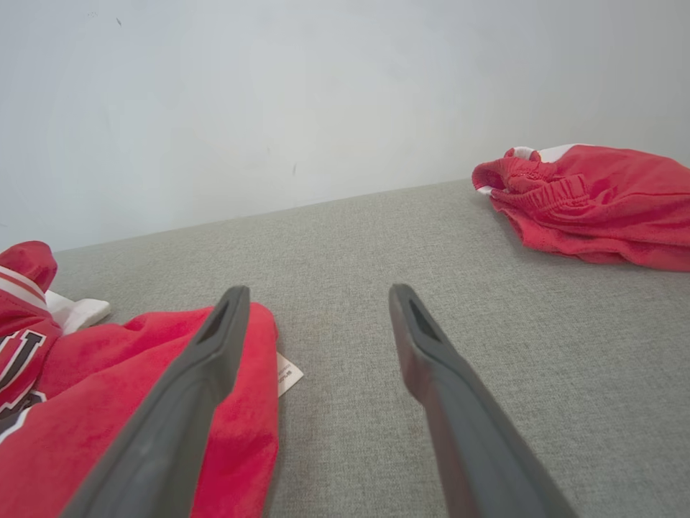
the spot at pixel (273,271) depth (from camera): 284mm
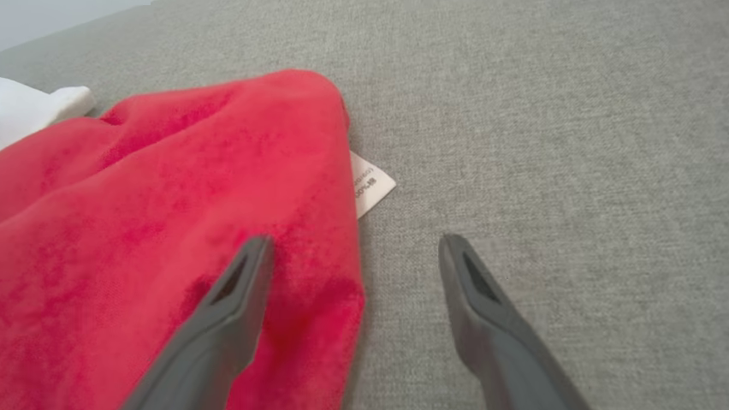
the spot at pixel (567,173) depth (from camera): 126mm
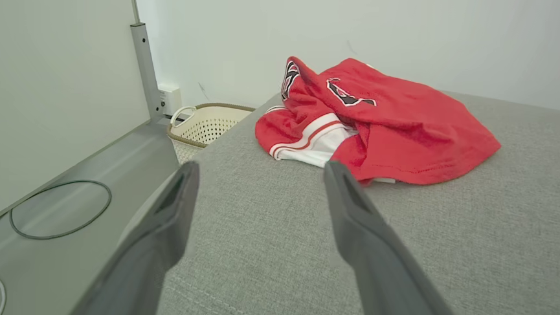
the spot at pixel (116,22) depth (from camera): 773mm
